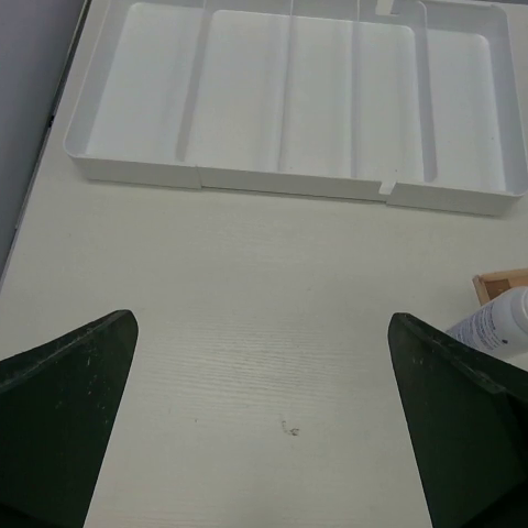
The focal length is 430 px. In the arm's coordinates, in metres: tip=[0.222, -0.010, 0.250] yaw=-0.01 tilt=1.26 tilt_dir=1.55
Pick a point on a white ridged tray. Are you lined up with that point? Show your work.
White ridged tray: pixel (316, 98)
Going straight down, the gripper lands at: (262, 394)
Error right in the picture ≈ 0.053 m
Error up in the picture ≈ 0.323 m
Picture right, in the arm's axes = (cos(yaw), sin(yaw)) = (cos(-0.01), sin(-0.01)) = (1.000, -0.010)
Picture up, in the arm's axes = (-sin(yaw), cos(yaw)) = (0.010, 1.000)
Move = error right · picture right + error up · picture up = 0.053 · (1.000, -0.010) + 0.323 · (0.010, 1.000) = (0.056, 0.322) m
New position = tip + move = (0.222, -0.010) + (0.056, 0.322) = (0.278, 0.312) m
Length of the move = √(0.056² + 0.322²) = 0.327 m
Lined up (within 0.02 m)? 0.327 ≥ 0.02, so no
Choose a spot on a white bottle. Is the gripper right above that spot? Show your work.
White bottle: pixel (526, 318)
Going straight down, the gripper lands at: (262, 394)
Error right in the picture ≈ 0.161 m
Error up in the picture ≈ 0.033 m
Picture right, in the arm's axes = (cos(yaw), sin(yaw)) = (cos(-0.01), sin(-0.01)) = (1.000, -0.010)
Picture up, in the arm's axes = (-sin(yaw), cos(yaw)) = (0.010, 1.000)
Move = error right · picture right + error up · picture up = 0.161 · (1.000, -0.010) + 0.033 · (0.010, 1.000) = (0.161, 0.031) m
New position = tip + move = (0.222, -0.010) + (0.161, 0.031) = (0.383, 0.021) m
Length of the move = √(0.161² + 0.031²) = 0.164 m
Lined up (within 0.02 m)? 0.164 ≥ 0.02, so no
